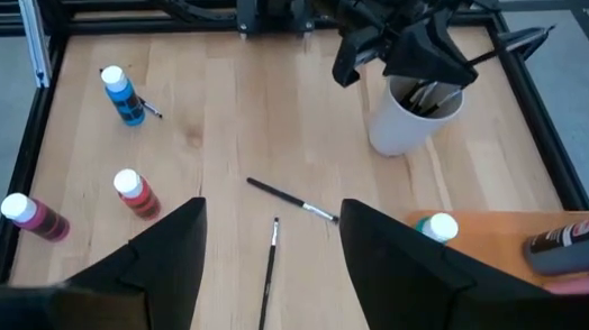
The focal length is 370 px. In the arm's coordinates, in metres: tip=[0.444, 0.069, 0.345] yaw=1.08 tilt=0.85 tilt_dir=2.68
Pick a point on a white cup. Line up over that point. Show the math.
White cup: at (400, 130)
Spot straight below the gripper: (261, 310)
Offset right in the picture ≈ 0.171 m
Offset up in the picture ≈ 0.195 m
Picture right, in the arm's axes = (cos(yaw), sin(yaw)) = (cos(1.08), sin(1.08)) = (0.471, 0.882)
Picture up, in the arm's axes = (-sin(yaw), cos(yaw)) = (-0.882, 0.471)
Move = offset right × picture right + offset up × picture up = 0.171 × (0.471, 0.882) + 0.195 × (-0.882, 0.471) = (-0.091, 0.243) m
Goal = tip + move = (0.444, 0.069) + (-0.091, 0.243) = (0.353, 0.312) m
Length of the move = √((-0.091)² + 0.243²) = 0.259 m
Lined up already (within 0.02 m)? 0.259 ≥ 0.02, so no
